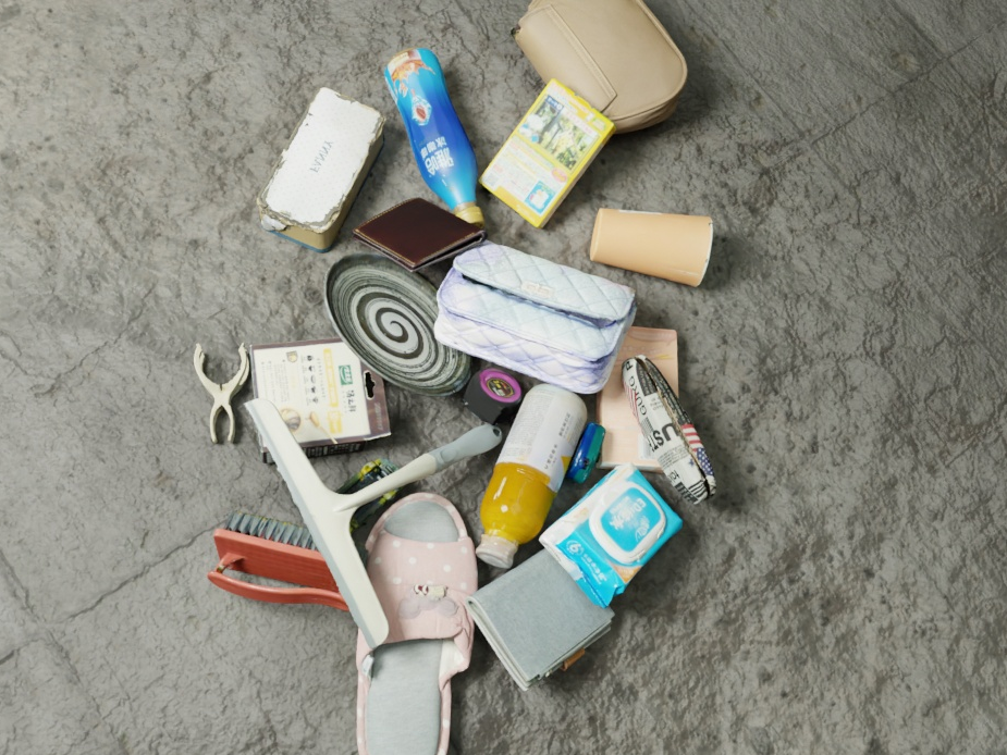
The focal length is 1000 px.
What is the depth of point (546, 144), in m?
1.088
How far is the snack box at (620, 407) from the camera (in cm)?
106.3
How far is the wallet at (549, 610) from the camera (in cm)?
95.7
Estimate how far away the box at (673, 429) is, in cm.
100.7
